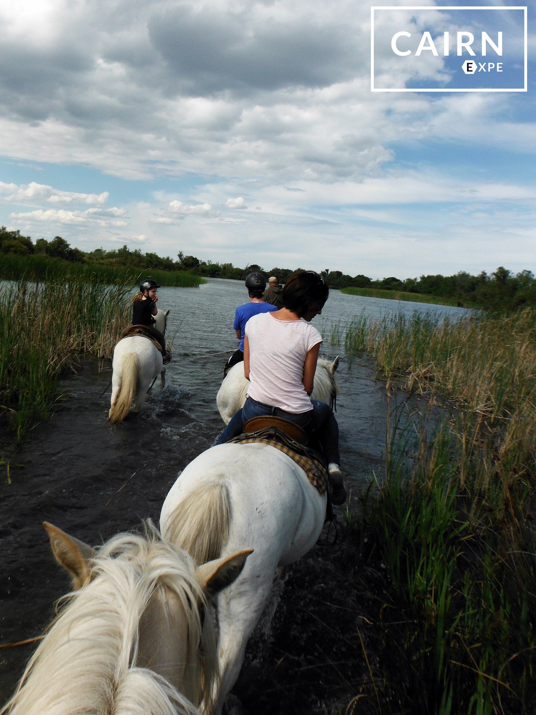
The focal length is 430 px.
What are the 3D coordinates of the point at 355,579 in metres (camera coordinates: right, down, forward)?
(0.71, 1.82, 3.50)

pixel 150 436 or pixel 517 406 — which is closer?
pixel 517 406

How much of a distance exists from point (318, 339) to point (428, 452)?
10.2 feet

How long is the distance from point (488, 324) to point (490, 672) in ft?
30.7

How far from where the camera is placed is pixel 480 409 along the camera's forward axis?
6941 millimetres

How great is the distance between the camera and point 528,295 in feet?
44.7

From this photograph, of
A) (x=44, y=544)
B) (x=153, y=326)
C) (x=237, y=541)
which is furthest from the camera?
(x=153, y=326)

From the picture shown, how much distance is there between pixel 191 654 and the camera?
3.96ft

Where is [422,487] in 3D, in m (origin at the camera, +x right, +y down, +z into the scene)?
(1.38, 1.16, 3.84)

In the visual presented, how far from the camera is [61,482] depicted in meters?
4.59

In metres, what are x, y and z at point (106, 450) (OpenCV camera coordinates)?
(-2.09, 1.21, 5.55)

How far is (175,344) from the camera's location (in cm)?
1394

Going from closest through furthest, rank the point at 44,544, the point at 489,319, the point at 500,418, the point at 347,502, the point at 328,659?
the point at 328,659 → the point at 44,544 → the point at 347,502 → the point at 500,418 → the point at 489,319

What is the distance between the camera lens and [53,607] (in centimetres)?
289

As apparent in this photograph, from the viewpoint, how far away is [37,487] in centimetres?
441

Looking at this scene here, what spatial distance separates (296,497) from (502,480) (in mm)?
3029

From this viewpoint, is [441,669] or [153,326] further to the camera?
[153,326]

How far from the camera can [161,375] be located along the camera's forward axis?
28.7ft

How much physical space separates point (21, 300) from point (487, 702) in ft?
25.2

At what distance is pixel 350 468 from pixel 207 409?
2984mm

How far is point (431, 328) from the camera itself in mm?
12391

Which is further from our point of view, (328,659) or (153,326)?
(153,326)

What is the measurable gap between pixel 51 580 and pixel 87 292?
8.37 meters
